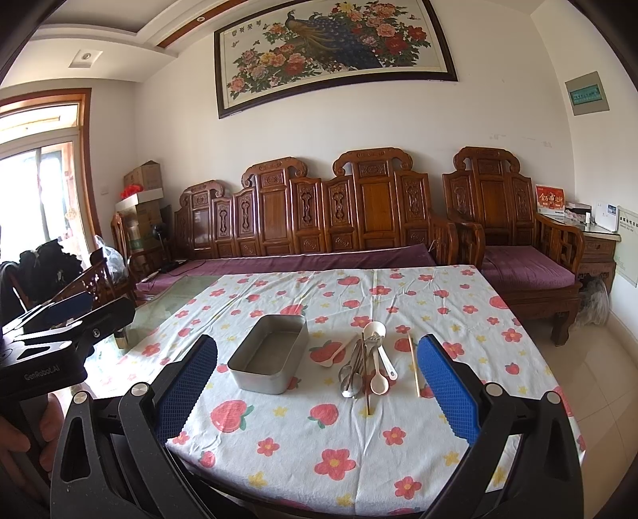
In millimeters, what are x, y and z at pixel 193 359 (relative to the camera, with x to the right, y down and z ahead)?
(-53, 38, 90)

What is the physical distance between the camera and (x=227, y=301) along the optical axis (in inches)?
33.07

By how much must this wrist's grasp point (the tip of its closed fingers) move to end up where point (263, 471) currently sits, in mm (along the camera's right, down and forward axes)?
(-80, 258, 133)

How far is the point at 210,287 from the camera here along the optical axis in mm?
984

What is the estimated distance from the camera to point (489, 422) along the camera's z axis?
0.051 m

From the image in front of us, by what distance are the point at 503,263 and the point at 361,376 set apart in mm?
1021

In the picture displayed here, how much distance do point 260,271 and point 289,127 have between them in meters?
1.035

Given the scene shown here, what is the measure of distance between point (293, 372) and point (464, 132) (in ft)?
5.555

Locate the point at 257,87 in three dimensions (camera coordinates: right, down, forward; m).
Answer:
(-0.456, -1.376, 1.443)

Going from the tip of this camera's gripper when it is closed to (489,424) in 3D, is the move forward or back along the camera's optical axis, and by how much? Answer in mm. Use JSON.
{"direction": "back", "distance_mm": 80}

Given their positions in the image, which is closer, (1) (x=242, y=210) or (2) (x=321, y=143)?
(2) (x=321, y=143)

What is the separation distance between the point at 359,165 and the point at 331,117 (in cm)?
39.6

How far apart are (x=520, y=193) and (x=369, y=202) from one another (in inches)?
42.88

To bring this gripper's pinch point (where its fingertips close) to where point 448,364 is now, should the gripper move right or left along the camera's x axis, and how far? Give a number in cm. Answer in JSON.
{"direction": "right", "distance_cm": 5.3}

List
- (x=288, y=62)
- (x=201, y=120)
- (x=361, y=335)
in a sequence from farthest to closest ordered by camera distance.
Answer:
(x=201, y=120) > (x=288, y=62) > (x=361, y=335)

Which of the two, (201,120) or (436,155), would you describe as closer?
(436,155)

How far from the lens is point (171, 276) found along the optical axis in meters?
1.552

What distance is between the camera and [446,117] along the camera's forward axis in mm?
1229

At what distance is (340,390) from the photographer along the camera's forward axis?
0.411 m

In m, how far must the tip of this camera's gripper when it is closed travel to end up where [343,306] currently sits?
0.583

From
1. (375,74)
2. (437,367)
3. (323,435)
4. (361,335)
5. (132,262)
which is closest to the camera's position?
(437,367)

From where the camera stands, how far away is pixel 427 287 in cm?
72.8

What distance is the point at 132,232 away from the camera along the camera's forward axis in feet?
5.596

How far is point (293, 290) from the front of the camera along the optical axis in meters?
0.857

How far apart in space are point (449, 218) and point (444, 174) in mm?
325

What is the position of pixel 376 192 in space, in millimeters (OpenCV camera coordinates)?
(373, -487, 1477)

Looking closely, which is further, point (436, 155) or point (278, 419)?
point (436, 155)
